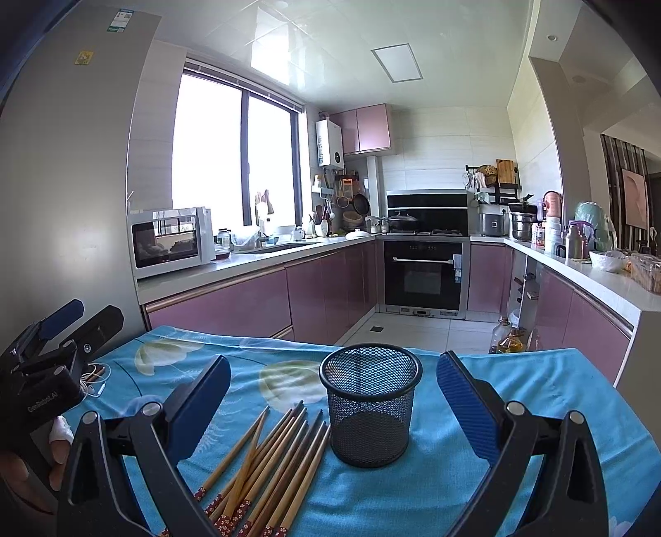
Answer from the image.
Pixel (469, 155): how much farther than pixel (329, 457)? -> Approximately 77.8 in
Pixel (360, 454): how much farther than pixel (189, 417)? -> Approximately 5.0 in
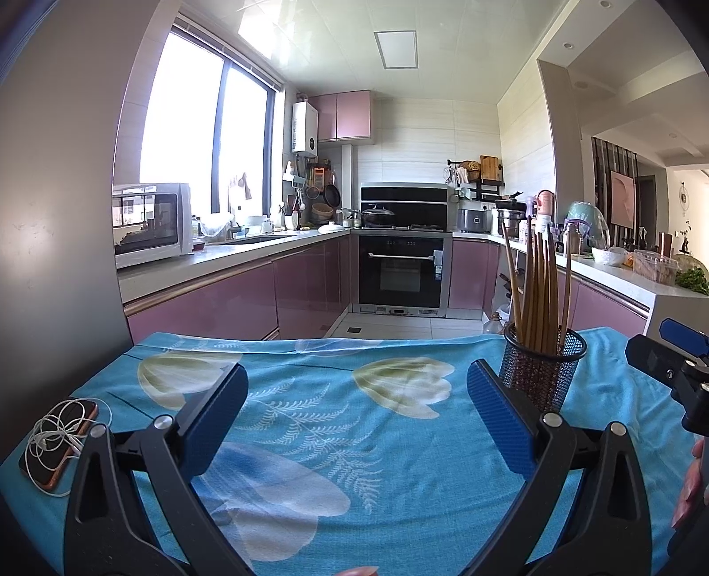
Pixel (383, 59): how much farther than pixel (586, 323)? -> Approximately 37.3 in
Pixel (376, 324): how much farther than pixel (272, 320)? -> Approximately 46.7 in
